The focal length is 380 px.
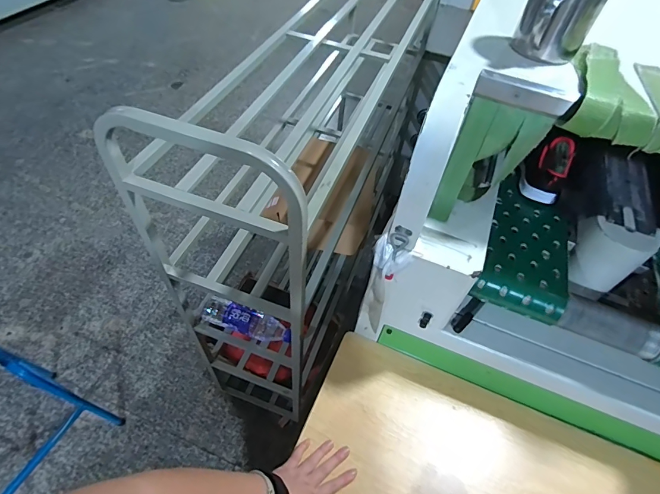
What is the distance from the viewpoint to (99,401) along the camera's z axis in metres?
1.35

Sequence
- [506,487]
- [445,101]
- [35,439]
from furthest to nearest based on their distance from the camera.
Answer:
[35,439] > [506,487] > [445,101]

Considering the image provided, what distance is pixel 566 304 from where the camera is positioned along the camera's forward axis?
0.57m

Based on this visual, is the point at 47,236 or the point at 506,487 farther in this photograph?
the point at 47,236

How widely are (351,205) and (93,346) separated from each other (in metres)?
1.24

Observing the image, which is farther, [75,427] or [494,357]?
[75,427]

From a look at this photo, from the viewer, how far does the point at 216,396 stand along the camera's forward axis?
4.453 feet

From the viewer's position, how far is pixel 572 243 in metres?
0.66

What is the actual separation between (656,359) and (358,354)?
0.47m

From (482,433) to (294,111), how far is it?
0.92 m

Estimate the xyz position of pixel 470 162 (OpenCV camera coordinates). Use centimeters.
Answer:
(20.5, -12.4, 55.1)

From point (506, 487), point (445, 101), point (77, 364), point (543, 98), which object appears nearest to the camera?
point (445, 101)

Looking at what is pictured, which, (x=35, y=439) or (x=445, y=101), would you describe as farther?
(x=35, y=439)

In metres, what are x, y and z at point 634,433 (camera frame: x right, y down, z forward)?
(0.548, 0.335, 0.677)

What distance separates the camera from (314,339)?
3.923ft

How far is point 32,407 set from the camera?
132.2 centimetres

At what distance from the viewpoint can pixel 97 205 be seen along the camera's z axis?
1.90 m

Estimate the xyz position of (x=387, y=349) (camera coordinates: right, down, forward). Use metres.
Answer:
(0.115, 0.205, 0.752)

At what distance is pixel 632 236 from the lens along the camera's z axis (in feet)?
2.00

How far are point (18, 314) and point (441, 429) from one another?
5.556ft

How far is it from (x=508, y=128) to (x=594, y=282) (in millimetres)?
344

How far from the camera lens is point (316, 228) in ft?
3.40

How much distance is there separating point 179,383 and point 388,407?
0.98m
